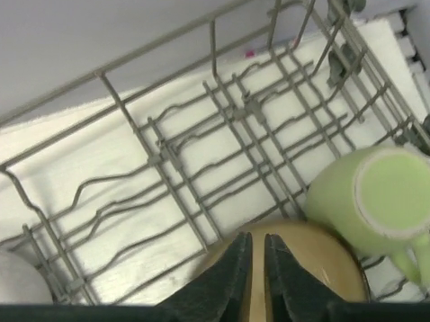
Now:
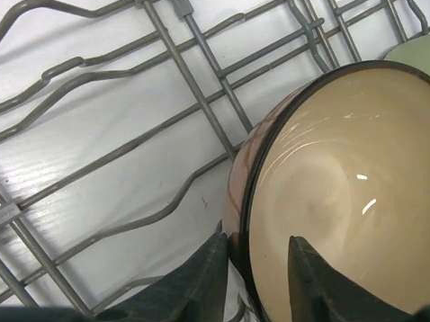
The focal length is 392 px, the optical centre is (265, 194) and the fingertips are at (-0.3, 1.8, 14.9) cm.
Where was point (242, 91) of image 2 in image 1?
[216, 209]
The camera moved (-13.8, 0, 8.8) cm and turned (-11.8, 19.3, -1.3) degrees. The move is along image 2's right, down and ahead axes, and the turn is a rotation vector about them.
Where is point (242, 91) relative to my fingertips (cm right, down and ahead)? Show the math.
Match in image 1: (216, 209)
Lens distortion: small
Corrected for the turn = (216, 209) rotated by (11.8, -19.3, 1.3) degrees = (68, 121)
Disparity in x = 68 - 242 = -174 px
Pixels from centre = 68 - 265 = -197 px
Depth = (focal length × move right - pixels from centre × move ahead) / disparity = (392 × (-13.8) - (-197) × 8.8) / (-174) = (-5409.6 - (-1733.6)) / (-174) = -3676 / (-174) = 21.1 cm
Right of the camera = (x - centre x) × depth / focal length = (242 - 265) × 21.1 / 392 = -1.2 cm
Down from the camera = (y - centre y) × depth / focal length = (91 - 194) × 21.1 / 392 = -5.5 cm
Offset = (right, down, depth) - fingertips = (-1.2, -5.5, 21.1) - (-0.3, 1.8, 14.9) = (-0.9, -7.3, 6.2) cm
If I closed now, would that point be between the fingertips? no
